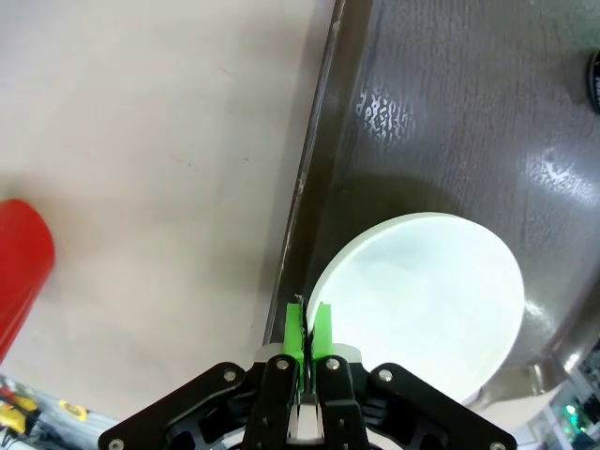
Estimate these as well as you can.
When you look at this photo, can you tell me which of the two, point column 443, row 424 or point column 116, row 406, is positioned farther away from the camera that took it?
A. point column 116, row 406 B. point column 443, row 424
A
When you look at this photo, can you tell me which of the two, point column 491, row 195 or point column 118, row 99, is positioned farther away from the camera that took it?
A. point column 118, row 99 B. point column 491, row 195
B
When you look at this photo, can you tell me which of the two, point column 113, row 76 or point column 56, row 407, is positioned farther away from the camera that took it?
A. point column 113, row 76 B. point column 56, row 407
B
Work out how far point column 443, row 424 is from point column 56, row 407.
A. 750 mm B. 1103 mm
A
